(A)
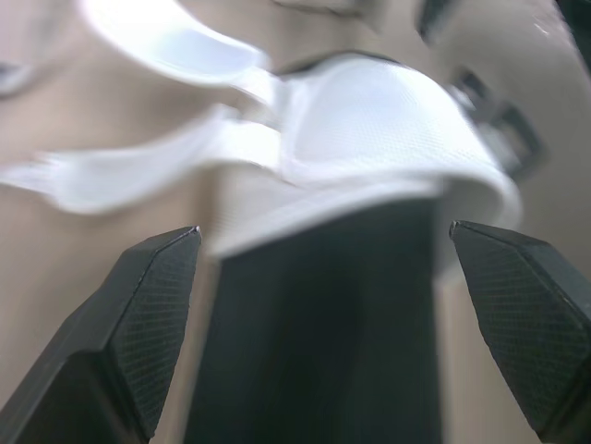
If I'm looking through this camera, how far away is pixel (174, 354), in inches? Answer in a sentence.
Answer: The photo places pixel (174, 354) at a depth of 3.0 inches.
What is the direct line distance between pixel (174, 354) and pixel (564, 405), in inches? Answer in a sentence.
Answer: The 3D distance between pixel (174, 354) and pixel (564, 405) comes to 2.8 inches.
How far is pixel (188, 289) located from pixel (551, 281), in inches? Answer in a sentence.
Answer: The distance of pixel (188, 289) from pixel (551, 281) is about 3.0 inches.
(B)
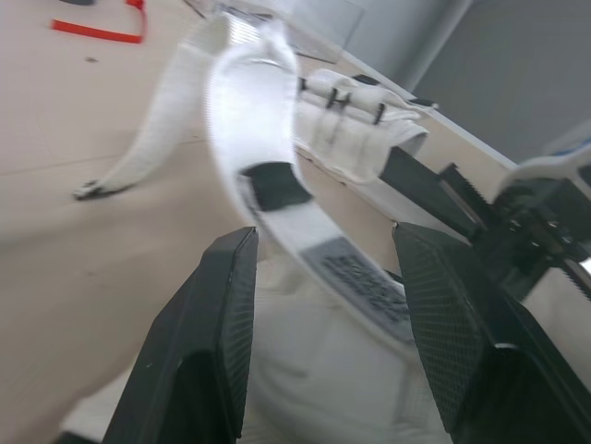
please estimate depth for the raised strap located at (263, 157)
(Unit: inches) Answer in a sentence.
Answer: The camera depth at the raised strap located at (263, 157) is 5.3 inches.
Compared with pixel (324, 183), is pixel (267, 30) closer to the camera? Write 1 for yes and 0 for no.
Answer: 1
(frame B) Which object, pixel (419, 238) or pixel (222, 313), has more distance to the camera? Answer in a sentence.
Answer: Out of pixel (419, 238) and pixel (222, 313), the one further from the camera is pixel (419, 238).
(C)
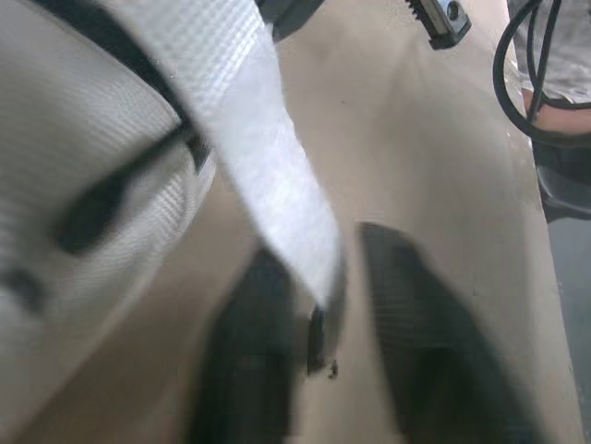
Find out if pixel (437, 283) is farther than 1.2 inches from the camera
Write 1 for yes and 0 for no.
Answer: 1
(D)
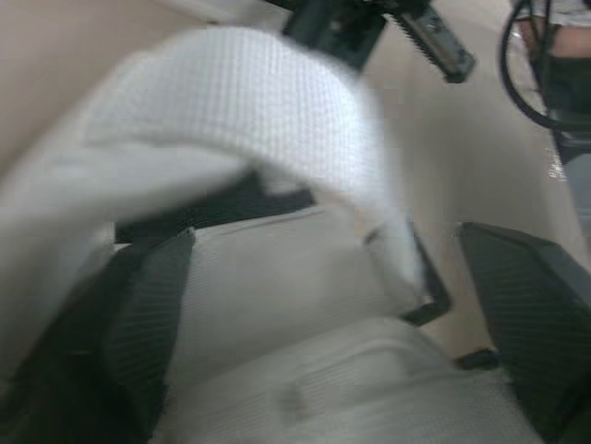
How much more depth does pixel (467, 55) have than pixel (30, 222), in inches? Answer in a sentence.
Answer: In this image, pixel (467, 55) is behind pixel (30, 222) by roughly 3.0 inches.
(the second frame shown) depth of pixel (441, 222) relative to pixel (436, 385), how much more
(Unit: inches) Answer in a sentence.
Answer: Relative to the camera, pixel (441, 222) is deeper than pixel (436, 385) by 7.6 inches.
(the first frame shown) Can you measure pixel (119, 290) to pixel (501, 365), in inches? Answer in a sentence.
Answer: Taking depth into account, pixel (119, 290) and pixel (501, 365) are 3.2 inches apart.
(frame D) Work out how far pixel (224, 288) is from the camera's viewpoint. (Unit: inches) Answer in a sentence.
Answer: The range from the camera to pixel (224, 288) is 3.8 inches.
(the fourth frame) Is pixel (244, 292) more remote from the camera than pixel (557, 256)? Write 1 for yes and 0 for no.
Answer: 1
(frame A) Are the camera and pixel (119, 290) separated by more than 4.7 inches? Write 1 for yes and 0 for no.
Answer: 0
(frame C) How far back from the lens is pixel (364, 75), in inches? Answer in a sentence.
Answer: By my estimate, pixel (364, 75) is 8.0 inches from the camera.
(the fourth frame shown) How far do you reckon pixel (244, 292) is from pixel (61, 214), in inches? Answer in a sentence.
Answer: Measured in 3D, the distance from pixel (244, 292) to pixel (61, 214) is 1.9 inches.
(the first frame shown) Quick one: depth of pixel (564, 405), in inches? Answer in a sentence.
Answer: Pixel (564, 405) sits 2.4 inches from the camera.
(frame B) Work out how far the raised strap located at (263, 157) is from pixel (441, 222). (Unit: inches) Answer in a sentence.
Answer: The estimated distance from pixel (441, 222) to the raised strap located at (263, 157) is 7.1 inches.
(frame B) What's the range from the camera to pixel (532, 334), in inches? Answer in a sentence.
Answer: From the lens, pixel (532, 334) is about 2.4 inches away.
